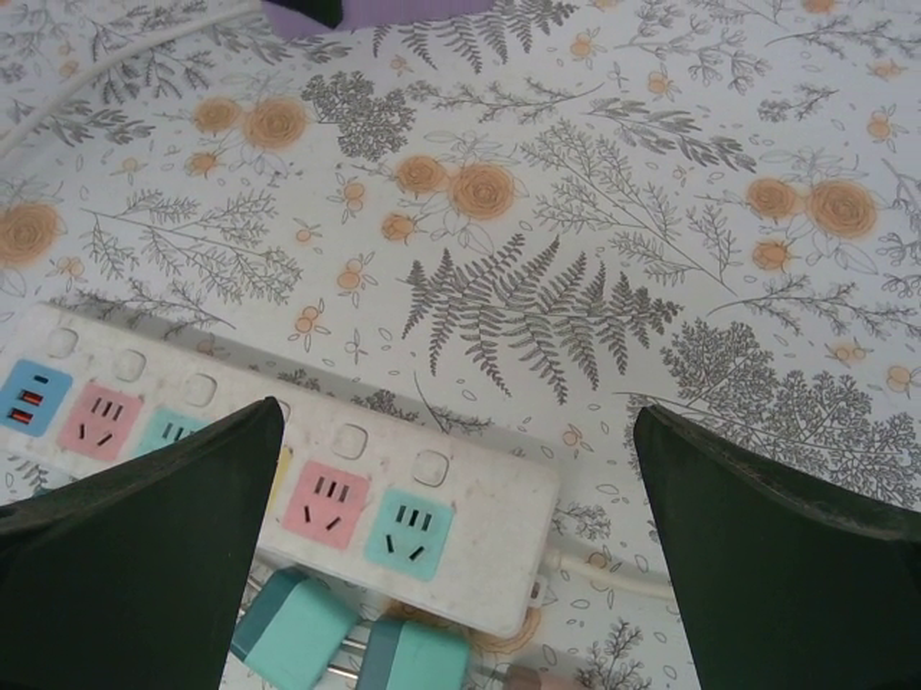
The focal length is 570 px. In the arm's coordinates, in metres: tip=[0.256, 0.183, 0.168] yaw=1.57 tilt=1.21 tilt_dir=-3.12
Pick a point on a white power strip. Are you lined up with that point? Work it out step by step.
White power strip: at (432, 489)
Where the gripper would land, going straight down: (477, 473)
Offset right in the picture: about -0.021 m
Offset up in the picture: about -0.008 m
Picture right, in the arm's axes = (cos(yaw), sin(yaw)) = (cos(1.57), sin(1.57)) = (0.001, 1.000)
Picture up, in the arm's axes = (-sin(yaw), cos(yaw)) = (-1.000, 0.001)
Move = offset right * picture right + offset up * picture up = -0.021 * (0.001, 1.000) + (-0.008) * (-1.000, 0.001) = (0.008, -0.021) m
Goal = tip + move = (0.256, 0.183) + (0.008, -0.021) = (0.264, 0.162) m
Length of the move = sqrt(0.008^2 + (-0.021)^2) = 0.022 m
Lined up (within 0.02 m)? 0.022 >= 0.02, so no
